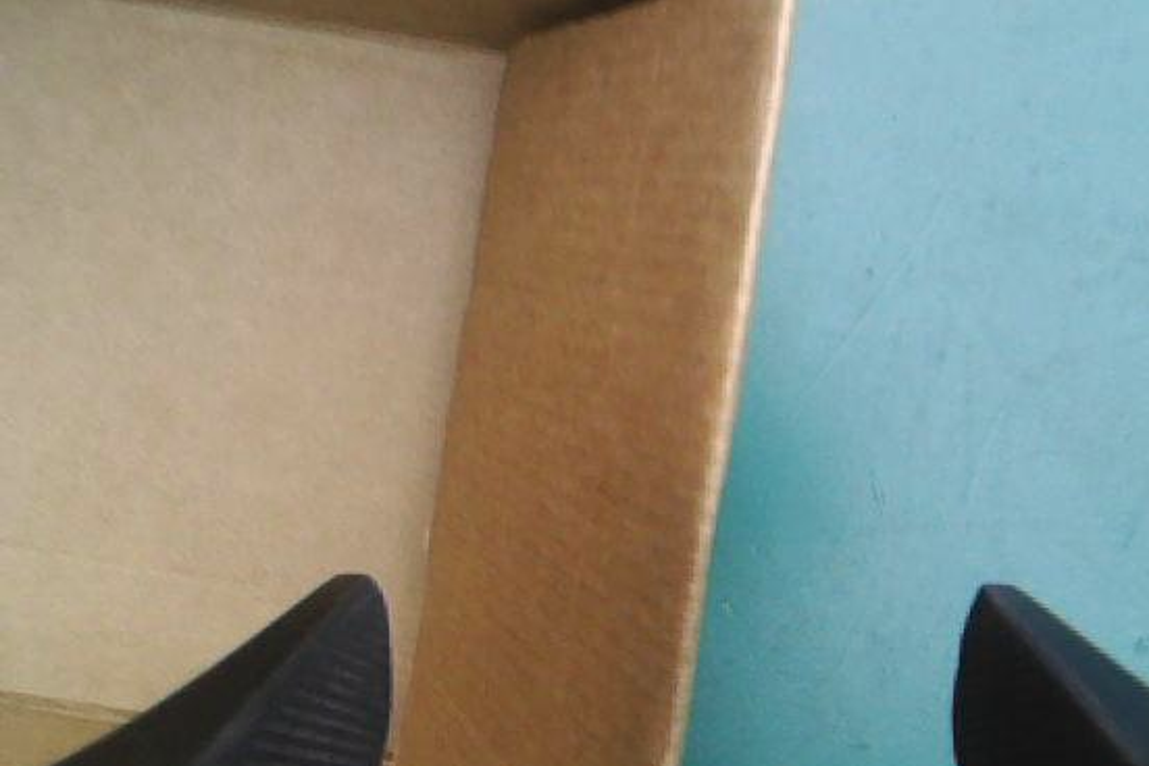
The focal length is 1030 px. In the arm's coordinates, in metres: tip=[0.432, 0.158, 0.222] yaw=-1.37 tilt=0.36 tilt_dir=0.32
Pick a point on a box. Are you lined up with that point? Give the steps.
Box: pixel (359, 200)
Going straight down, the gripper lands at: (678, 611)
Gap right in the image ≈ -0.083 m
Gap up in the image ≈ 0.075 m
Image right, in the arm's axes = (cos(yaw), sin(yaw)) = (cos(-1.37), sin(-1.37)) = (0.199, -0.980)
Image up, in the arm's axes = (-sin(yaw), cos(yaw)) = (0.980, 0.199)
Move = gap right × image right + gap up × image up = -0.083 × (0.199, -0.980) + 0.075 × (0.980, 0.199) = (0.057, 0.096) m
Target = tip + move = (0.432, 0.158) + (0.057, 0.096) = (0.489, 0.254) m
Length of the move = √(0.057² + 0.096²) = 0.112 m
Lined up (within 0.02 m)? 0.112 ≥ 0.02, so no
